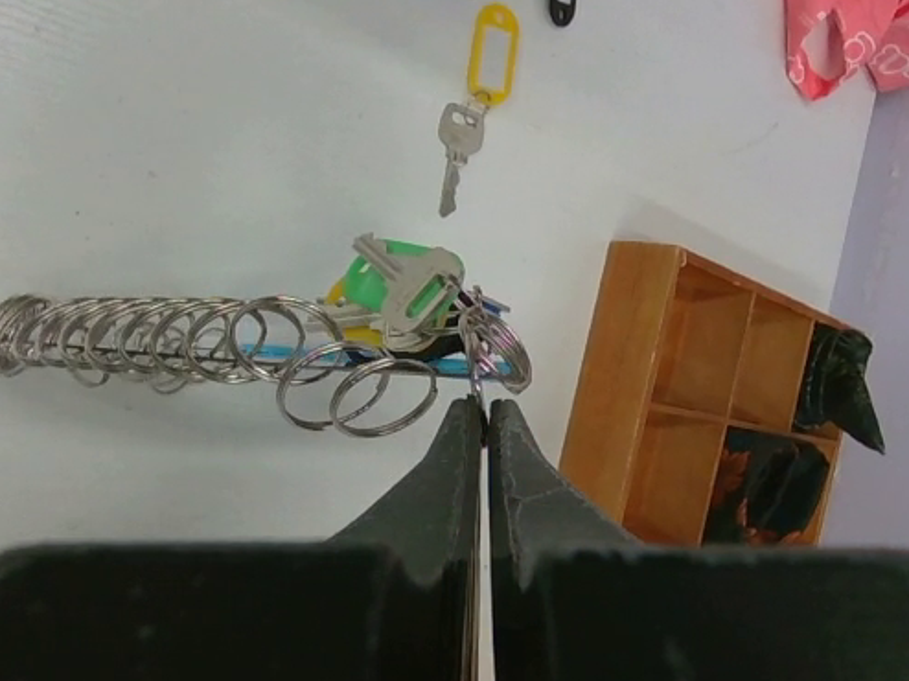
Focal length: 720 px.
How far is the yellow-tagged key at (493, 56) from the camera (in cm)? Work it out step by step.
True size ≈ 5.0 cm
Edges: (486, 105), (501, 3)
Size in the image = √((501 - 486)² + (105 - 3)²) = 103 px
Depth = focal length · true size / size in the image = 720 · 5.0 / 103 = 35.0 cm
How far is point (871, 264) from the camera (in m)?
0.615
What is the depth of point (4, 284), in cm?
23.4
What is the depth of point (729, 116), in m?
0.482
